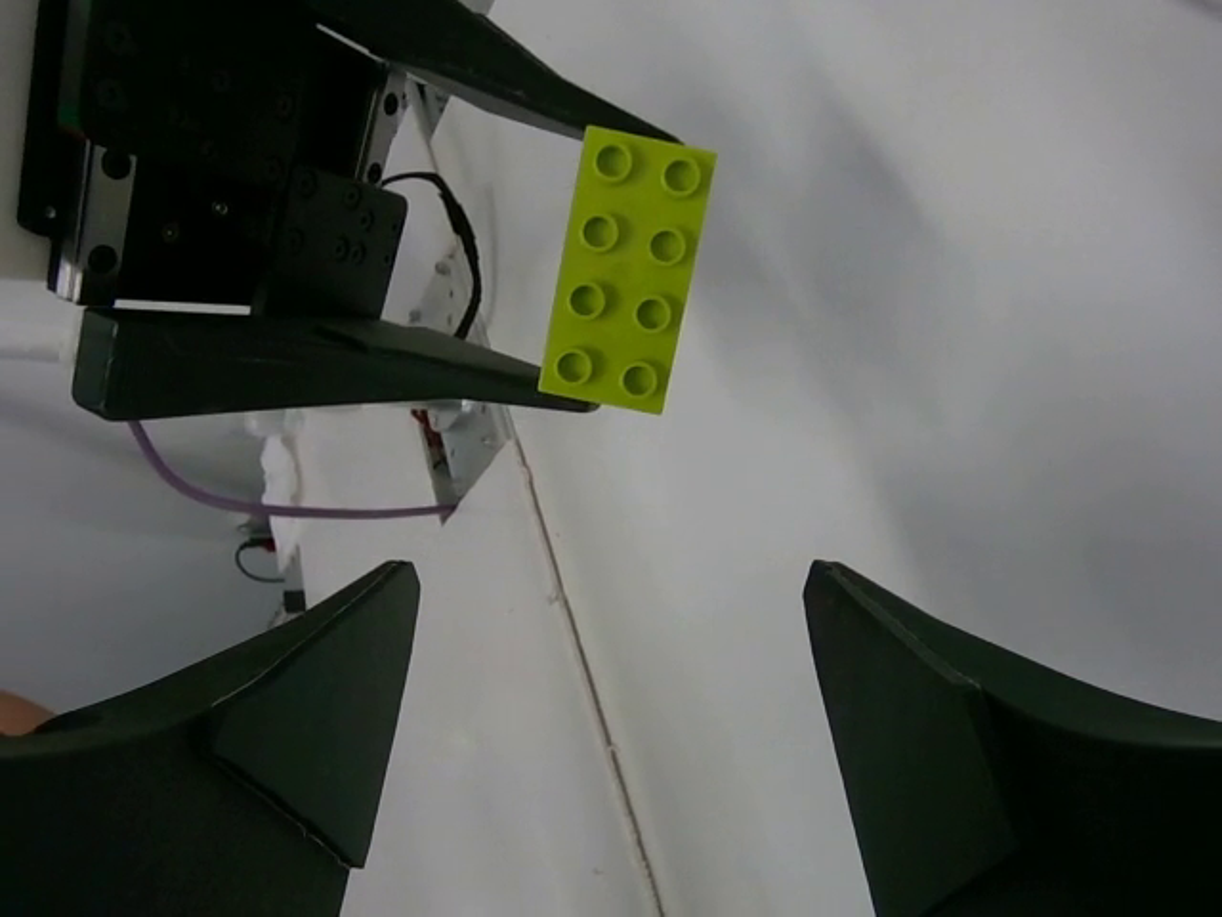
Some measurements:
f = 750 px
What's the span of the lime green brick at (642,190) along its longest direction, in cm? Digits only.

6.2

